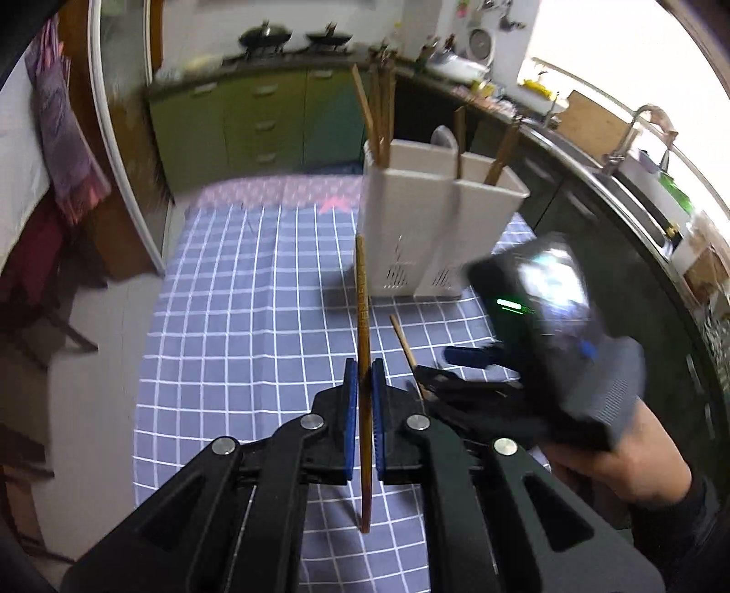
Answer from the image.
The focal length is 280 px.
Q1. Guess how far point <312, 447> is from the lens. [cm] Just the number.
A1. 7

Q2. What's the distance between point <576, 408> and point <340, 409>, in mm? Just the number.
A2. 108

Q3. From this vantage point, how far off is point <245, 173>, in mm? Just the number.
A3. 1518

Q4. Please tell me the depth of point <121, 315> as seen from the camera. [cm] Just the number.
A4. 97

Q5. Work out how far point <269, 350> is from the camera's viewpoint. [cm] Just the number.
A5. 26

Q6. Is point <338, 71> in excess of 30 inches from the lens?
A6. Yep

